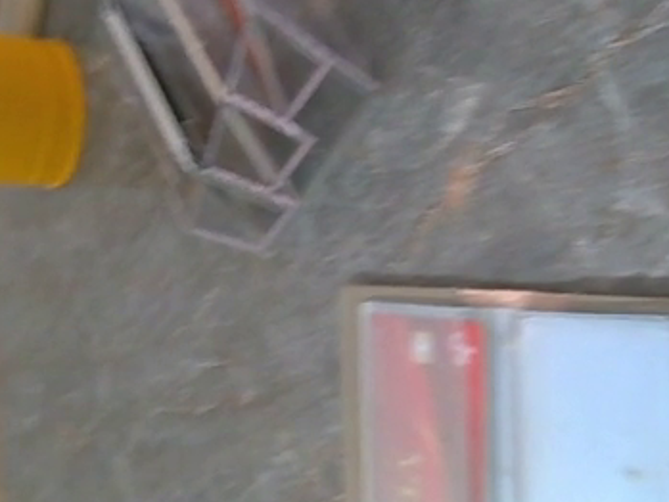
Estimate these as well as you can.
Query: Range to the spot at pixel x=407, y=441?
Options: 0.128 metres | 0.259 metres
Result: 0.259 metres
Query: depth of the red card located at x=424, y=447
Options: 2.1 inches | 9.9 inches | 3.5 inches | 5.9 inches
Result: 9.9 inches
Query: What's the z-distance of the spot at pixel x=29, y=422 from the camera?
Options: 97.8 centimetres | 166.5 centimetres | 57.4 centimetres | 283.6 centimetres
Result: 57.4 centimetres
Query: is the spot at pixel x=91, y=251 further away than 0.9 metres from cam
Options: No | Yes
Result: No
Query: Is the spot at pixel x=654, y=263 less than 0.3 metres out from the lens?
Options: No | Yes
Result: Yes
